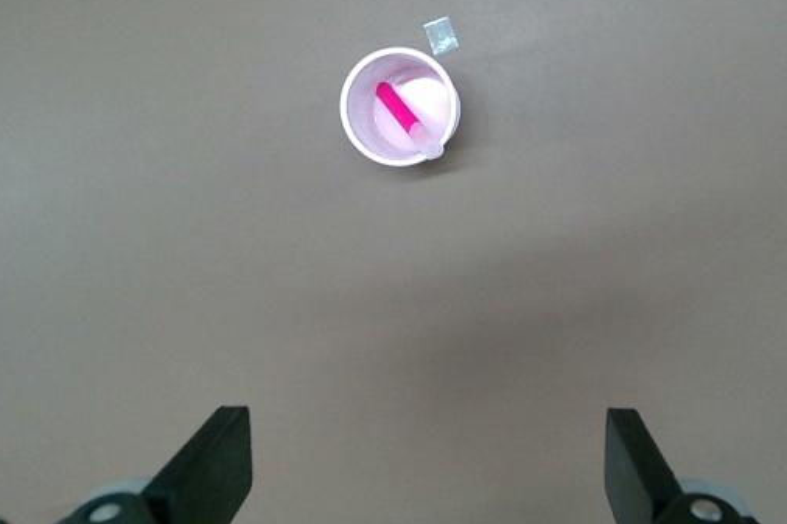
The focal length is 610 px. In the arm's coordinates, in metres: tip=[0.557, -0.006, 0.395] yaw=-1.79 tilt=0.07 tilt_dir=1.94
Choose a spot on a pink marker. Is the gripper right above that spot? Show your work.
Pink marker: pixel (426, 142)
Going straight down, the gripper lands at: (484, 205)
Offset right in the picture ≈ -0.040 m
Offset up in the picture ≈ 0.064 m
Picture right, in the arm's axes = (cos(yaw), sin(yaw)) = (cos(-1.79), sin(-1.79)) = (-0.217, -0.976)
Picture up, in the arm's axes = (-sin(yaw), cos(yaw)) = (0.976, -0.217)
Move = offset right * picture right + offset up * picture up = -0.040 * (-0.217, -0.976) + 0.064 * (0.976, -0.217) = (0.071, 0.025) m
Target = tip + move = (0.557, -0.006) + (0.071, 0.025) = (0.628, 0.019) m
Distance to move = sqrt(0.071^2 + 0.025^2) = 0.075 m
Lined up (within 0.02 m)? 0.075 >= 0.02, so no
